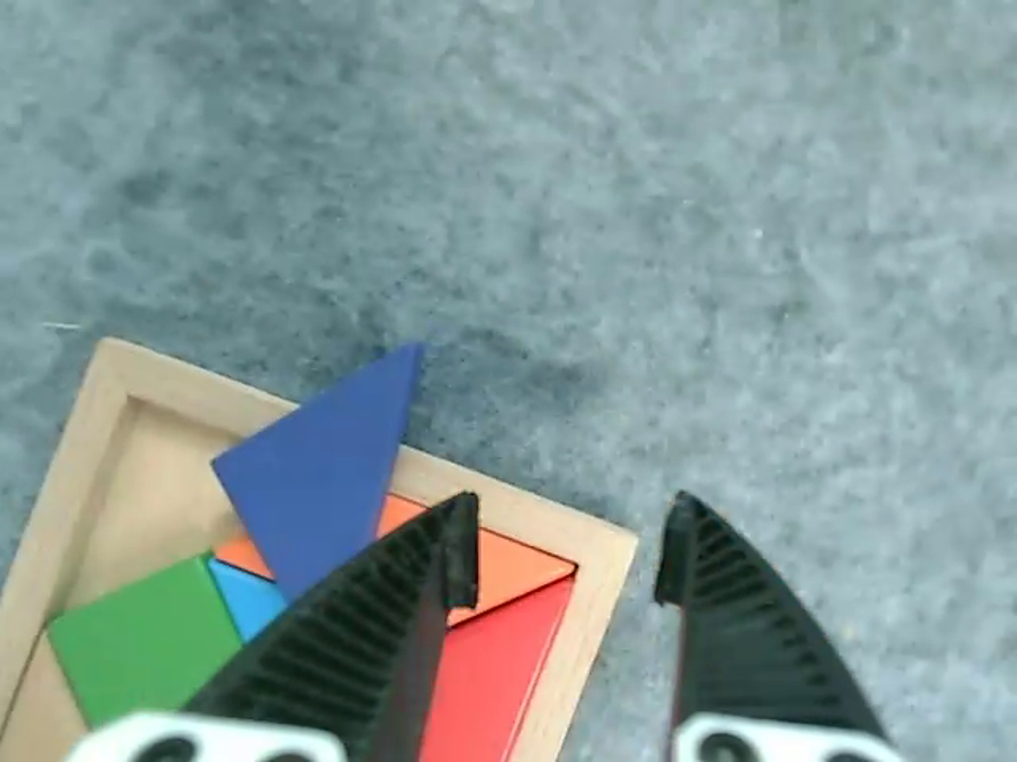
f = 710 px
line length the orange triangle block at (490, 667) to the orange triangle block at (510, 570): 0.8 in
